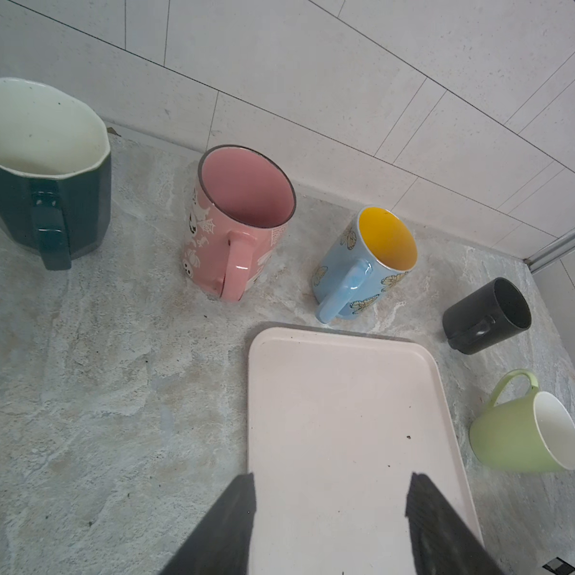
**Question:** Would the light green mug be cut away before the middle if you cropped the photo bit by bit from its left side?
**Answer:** no

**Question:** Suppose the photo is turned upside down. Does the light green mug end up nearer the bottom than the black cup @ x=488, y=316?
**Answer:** no

